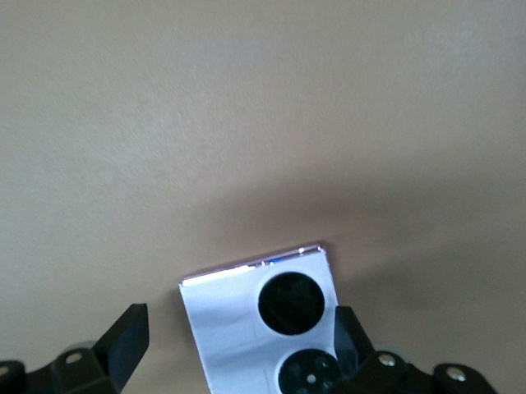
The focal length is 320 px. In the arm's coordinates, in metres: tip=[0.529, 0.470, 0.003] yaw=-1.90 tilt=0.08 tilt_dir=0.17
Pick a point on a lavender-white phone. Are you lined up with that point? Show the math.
Lavender-white phone: at (260, 317)
Where the gripper would land: (244, 313)
Offset right in the image: about 0.009 m
Offset up in the image: about 0.000 m
Image right, in the arm's axes = (cos(yaw), sin(yaw)) = (cos(-1.90), sin(-1.90)) = (-0.323, -0.946)
Image up, in the arm's axes = (-sin(yaw), cos(yaw)) = (0.946, -0.323)
Move = offset right * image right + offset up * image up = 0.009 * (-0.323, -0.946) + 0.000 * (0.946, -0.323) = (-0.003, -0.009) m
Target = tip + move = (0.529, 0.470) + (-0.003, -0.009) = (0.526, 0.461) m
Length of the move = sqrt((-0.003)^2 + (-0.009)^2) = 0.009 m
Lined up (within 0.02 m)? 0.009 < 0.02, so yes
